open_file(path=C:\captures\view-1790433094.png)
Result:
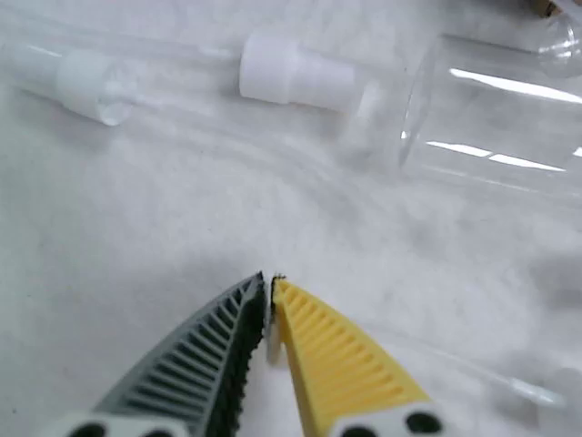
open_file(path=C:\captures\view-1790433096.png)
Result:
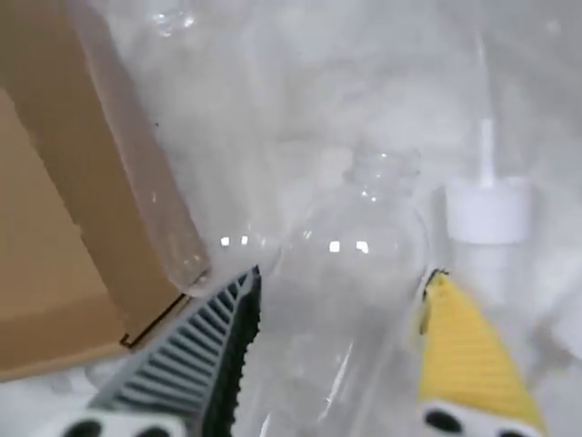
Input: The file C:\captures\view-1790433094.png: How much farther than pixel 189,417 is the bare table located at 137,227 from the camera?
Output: 78 millimeters.
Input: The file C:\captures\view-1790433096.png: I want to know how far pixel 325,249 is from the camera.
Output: 145 millimeters.
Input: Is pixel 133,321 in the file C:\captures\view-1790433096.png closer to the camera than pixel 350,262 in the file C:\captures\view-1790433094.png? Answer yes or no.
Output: Yes.
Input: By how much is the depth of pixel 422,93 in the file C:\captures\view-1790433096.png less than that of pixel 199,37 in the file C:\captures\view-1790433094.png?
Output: 42 millimeters.
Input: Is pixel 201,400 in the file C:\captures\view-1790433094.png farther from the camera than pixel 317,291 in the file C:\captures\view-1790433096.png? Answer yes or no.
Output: No.
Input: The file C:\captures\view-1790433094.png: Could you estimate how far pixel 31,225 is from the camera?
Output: 157 millimeters.
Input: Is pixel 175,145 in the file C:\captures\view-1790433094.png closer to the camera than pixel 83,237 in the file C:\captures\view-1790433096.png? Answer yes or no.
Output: No.
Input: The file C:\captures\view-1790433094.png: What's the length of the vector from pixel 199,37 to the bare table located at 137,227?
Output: 79 millimeters.
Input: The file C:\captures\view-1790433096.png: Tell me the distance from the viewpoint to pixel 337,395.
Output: 163 millimeters.
